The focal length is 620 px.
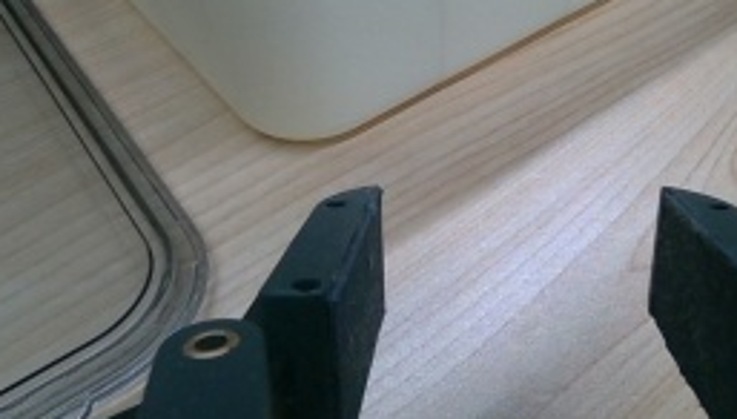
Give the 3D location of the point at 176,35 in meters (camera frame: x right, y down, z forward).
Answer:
(-0.059, -0.054, 0.203)

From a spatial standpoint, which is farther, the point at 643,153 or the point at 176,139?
the point at 176,139

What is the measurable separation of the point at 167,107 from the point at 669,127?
6.11 inches

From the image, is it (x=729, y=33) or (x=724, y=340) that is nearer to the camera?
(x=724, y=340)

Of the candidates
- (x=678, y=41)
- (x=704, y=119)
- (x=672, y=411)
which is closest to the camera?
(x=672, y=411)

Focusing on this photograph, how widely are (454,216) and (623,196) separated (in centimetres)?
4.7

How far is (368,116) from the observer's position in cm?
18.4

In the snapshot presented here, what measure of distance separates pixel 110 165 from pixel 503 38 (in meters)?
0.123

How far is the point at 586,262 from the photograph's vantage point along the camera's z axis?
5.92 inches

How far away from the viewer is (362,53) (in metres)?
0.166

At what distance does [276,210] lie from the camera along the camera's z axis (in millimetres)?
172

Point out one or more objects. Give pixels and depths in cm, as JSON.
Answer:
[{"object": "cream box", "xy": [397, 15], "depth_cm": 16.5}]

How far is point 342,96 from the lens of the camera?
0.173 m

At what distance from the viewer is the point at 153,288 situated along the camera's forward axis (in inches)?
6.03

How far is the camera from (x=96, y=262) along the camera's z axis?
16.4 centimetres

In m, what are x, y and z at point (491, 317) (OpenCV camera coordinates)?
(0.029, 0.025, 0.144)

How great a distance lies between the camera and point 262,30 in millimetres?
154

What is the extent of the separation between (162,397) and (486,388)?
86 mm
